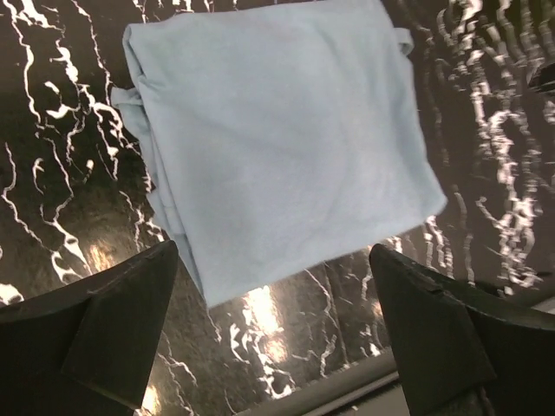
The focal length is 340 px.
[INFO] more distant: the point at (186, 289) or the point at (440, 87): point at (440, 87)
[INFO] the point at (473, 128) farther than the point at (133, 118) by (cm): 11.2
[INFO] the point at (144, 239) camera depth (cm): 29.2
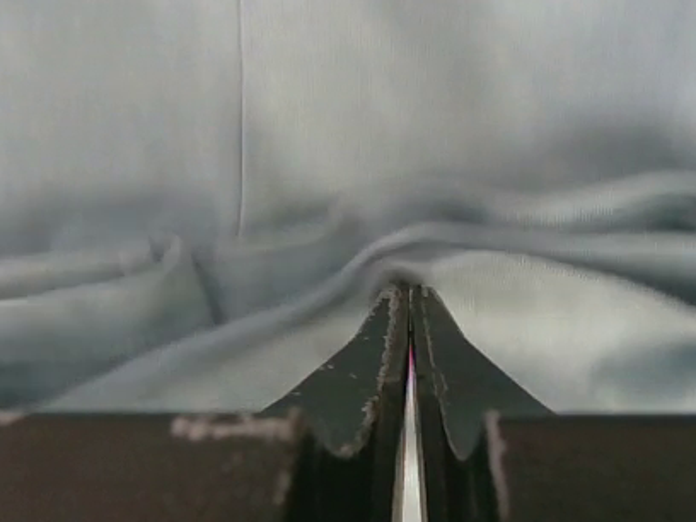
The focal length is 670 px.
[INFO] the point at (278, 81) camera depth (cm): 15.6
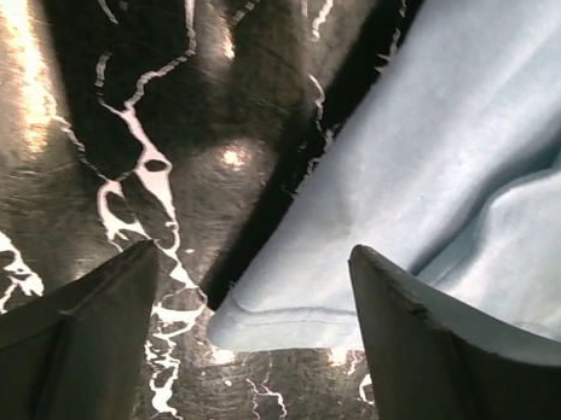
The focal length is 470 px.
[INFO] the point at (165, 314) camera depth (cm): 18.6
